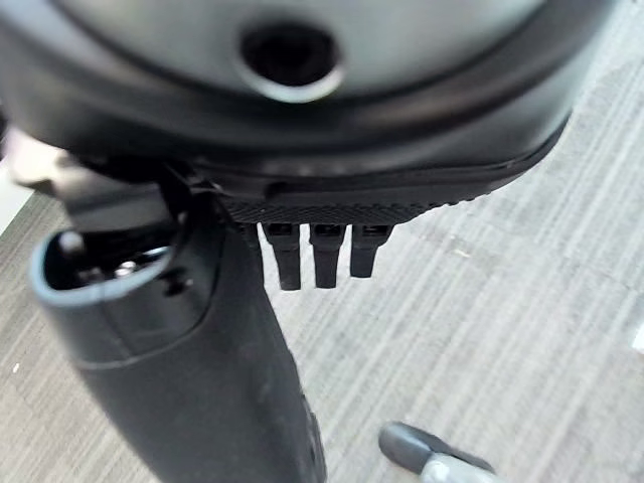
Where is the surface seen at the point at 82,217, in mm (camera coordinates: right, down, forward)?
(-39, -6, 50)

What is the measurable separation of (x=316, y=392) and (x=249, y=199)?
2.248ft

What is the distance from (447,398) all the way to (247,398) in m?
0.638

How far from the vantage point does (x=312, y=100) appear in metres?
0.048

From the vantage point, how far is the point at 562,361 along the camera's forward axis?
547 mm

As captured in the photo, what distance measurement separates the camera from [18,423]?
92.6 cm

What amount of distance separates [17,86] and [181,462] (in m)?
0.073

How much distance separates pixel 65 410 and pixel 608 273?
139.1 centimetres

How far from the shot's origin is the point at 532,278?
599mm

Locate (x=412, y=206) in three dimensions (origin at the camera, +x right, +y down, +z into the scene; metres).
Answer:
(0.024, -0.012, 0.078)

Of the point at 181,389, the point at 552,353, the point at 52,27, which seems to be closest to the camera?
the point at 52,27

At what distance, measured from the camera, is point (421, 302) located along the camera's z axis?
653mm

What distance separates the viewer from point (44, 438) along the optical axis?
0.877m

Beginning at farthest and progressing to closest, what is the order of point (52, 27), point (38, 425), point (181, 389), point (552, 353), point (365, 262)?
point (38, 425)
point (552, 353)
point (365, 262)
point (181, 389)
point (52, 27)

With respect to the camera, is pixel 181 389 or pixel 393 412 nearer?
pixel 181 389

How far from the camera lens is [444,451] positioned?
1.803 ft

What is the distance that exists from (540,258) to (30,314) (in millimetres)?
1519

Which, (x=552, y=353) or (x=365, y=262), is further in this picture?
(x=552, y=353)

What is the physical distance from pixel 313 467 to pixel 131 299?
0.080m

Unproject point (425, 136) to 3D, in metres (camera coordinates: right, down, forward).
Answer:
(0.017, -0.019, 0.050)

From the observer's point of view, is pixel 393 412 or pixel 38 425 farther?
pixel 38 425

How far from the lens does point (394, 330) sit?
0.654m

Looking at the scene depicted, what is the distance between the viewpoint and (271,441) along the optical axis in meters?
0.069
